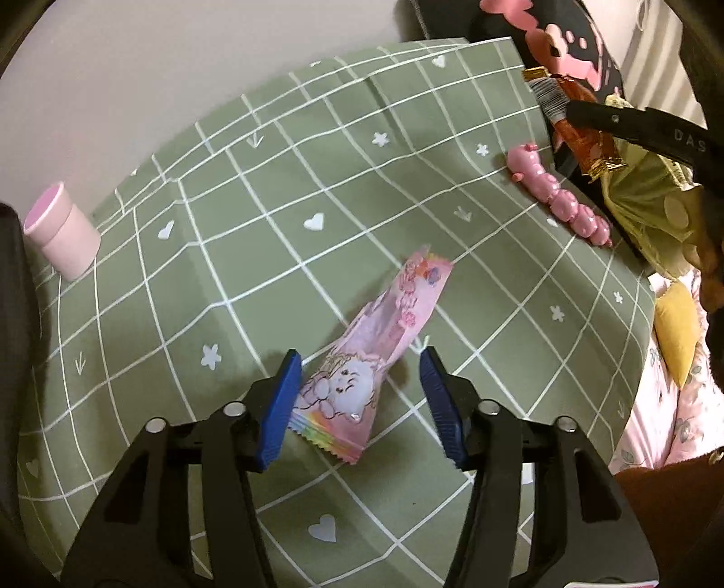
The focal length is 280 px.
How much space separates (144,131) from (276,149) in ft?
0.414

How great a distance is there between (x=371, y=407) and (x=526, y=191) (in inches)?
9.69

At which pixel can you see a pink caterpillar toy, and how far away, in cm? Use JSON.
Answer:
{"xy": [557, 199], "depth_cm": 20.2}

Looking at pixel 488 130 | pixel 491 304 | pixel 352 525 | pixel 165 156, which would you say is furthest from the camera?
pixel 488 130

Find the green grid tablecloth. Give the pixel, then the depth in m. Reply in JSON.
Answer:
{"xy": [281, 190], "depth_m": 0.188}

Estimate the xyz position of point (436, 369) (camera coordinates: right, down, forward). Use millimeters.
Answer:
(29, 30, 99)

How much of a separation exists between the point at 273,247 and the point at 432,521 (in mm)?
175

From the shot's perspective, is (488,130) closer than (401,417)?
No

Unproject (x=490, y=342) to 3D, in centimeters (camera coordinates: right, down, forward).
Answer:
(7.5, 3.0, 14.3)

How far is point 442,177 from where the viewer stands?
211 mm

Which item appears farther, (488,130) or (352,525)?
(488,130)

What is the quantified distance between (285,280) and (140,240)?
12.3 cm

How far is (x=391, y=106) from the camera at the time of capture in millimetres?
206

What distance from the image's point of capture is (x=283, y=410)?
0.088 m

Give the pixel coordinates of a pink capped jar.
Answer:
(61, 238)

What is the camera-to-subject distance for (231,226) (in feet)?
0.551

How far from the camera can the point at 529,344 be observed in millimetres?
144

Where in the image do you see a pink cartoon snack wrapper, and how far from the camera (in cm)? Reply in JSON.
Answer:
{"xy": [380, 353], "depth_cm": 12.1}

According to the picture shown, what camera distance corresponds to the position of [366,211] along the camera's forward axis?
0.606 ft

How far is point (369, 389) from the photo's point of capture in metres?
0.111

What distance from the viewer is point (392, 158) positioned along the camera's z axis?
0.215 metres
